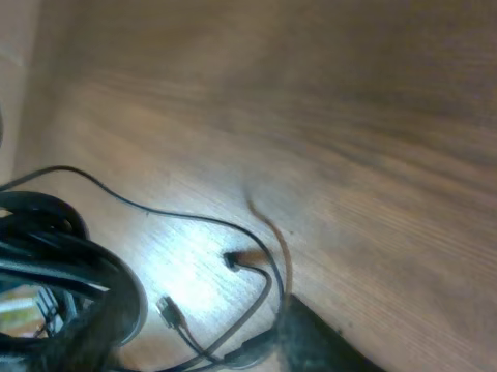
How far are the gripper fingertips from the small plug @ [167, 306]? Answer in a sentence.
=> Right now, the small plug @ [167, 306] is 26.3 cm from the gripper tips.
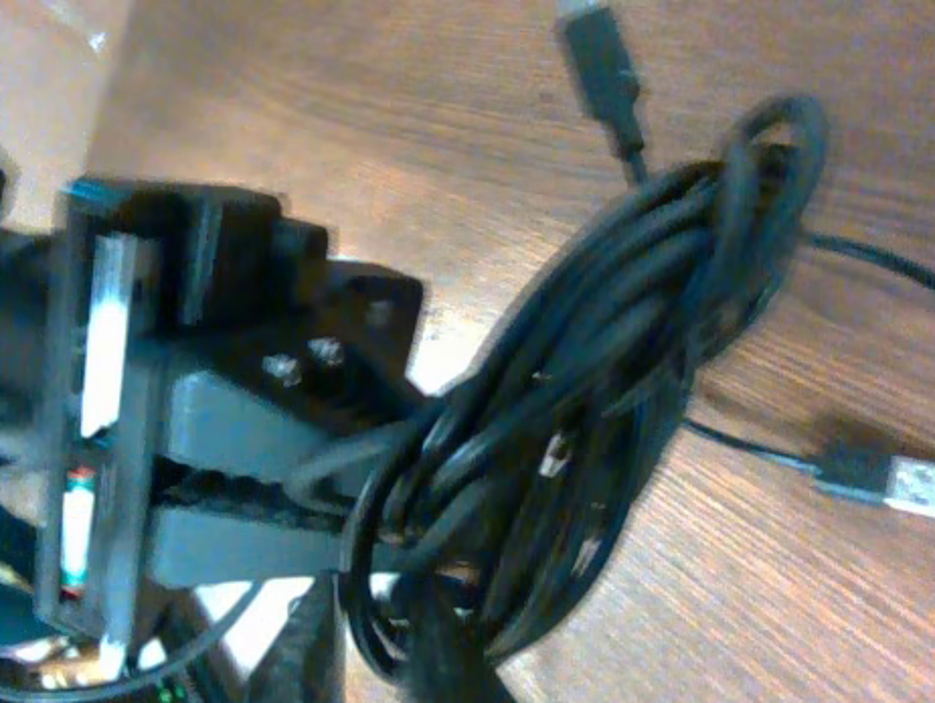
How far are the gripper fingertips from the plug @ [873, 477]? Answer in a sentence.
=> Right now, the plug @ [873, 477] is 15.5 cm from the gripper tips.
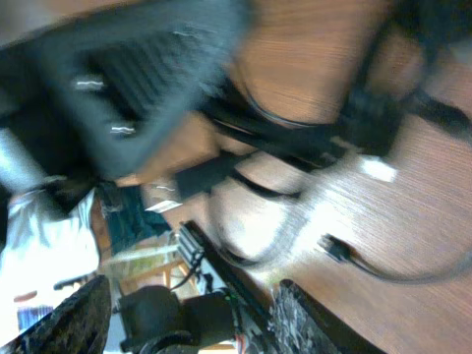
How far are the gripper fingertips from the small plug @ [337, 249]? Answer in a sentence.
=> Right now, the small plug @ [337, 249] is 24.1 cm from the gripper tips.
